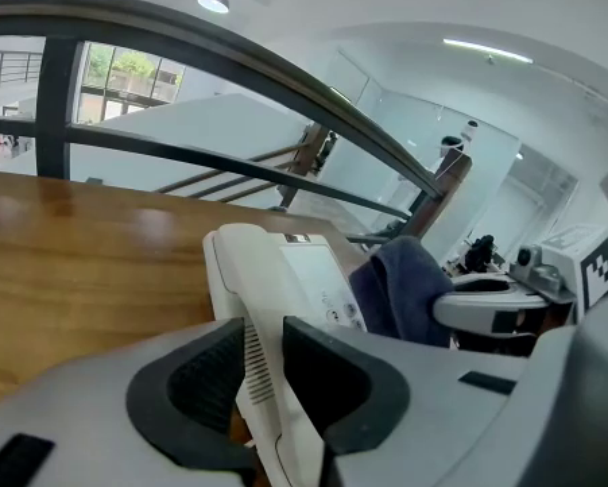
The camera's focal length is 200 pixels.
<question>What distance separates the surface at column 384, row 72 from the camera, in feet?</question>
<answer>11.3 ft</answer>
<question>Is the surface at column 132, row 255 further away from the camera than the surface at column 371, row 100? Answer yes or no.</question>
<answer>no</answer>
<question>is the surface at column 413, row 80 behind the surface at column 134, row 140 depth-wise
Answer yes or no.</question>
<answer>yes</answer>
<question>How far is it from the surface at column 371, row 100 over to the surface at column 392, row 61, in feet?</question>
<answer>3.2 ft</answer>
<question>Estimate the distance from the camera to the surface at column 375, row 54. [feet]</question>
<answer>10.1 ft</answer>
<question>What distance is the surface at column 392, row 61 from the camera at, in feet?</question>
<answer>10.7 ft</answer>
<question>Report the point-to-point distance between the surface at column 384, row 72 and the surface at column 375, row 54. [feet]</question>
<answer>1.6 ft</answer>
